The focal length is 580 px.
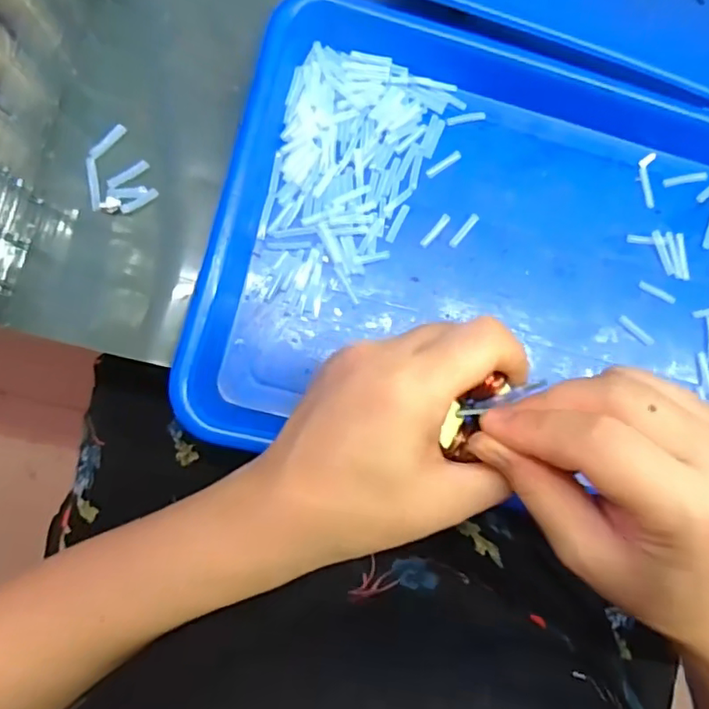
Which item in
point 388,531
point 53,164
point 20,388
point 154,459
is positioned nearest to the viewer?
point 388,531

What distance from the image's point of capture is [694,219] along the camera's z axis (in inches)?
13.72

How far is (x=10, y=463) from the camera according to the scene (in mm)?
1073

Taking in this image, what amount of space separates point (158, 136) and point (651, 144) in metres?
0.29

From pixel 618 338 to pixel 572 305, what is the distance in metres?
0.04

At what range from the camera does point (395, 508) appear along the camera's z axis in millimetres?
223

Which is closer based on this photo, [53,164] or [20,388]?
[53,164]

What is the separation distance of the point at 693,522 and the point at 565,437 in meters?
0.04

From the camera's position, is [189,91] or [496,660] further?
[189,91]

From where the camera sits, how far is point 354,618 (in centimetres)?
25.4

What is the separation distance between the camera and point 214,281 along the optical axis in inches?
11.84

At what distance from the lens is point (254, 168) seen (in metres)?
0.32

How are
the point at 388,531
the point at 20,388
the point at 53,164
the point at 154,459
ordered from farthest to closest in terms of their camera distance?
the point at 20,388
the point at 154,459
the point at 53,164
the point at 388,531

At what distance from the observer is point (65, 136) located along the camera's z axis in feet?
1.06

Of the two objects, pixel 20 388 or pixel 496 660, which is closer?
pixel 496 660

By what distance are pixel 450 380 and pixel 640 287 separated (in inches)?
7.76

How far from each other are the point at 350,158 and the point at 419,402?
17.4 centimetres

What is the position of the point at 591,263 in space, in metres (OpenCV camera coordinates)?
(0.144, -0.055, 0.342)

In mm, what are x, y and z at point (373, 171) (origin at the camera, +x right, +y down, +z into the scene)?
(12, -106, 330)

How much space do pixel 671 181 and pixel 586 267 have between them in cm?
7.9

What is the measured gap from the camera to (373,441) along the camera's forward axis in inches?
8.52

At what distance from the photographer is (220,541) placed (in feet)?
0.79

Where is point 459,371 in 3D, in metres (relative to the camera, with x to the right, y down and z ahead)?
(0.040, 0.006, 0.216)
